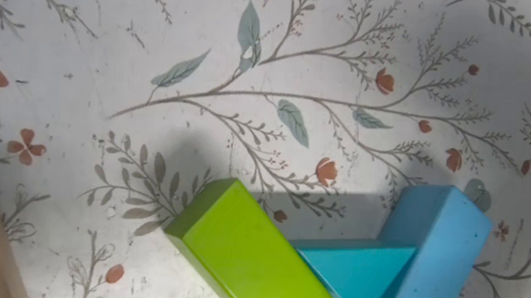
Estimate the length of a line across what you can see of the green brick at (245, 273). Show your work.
True span ≈ 3.1 cm
Endpoints: (219, 296), (285, 239)
Span in the image = √((285 − 219)² + (296 − 239)²) = 87 px
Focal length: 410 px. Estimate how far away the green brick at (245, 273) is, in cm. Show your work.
Distance from the camera = focal length × true span ÷ span in the image = 410 × 3.1 ÷ 87 = 14.6 cm
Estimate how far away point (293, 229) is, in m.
0.18
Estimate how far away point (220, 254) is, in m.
0.14
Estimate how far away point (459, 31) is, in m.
0.21
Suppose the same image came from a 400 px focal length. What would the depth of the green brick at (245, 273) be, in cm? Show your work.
Distance from the camera = focal length × true span ÷ span in the image = 400 × 3.1 ÷ 87 = 14.3 cm
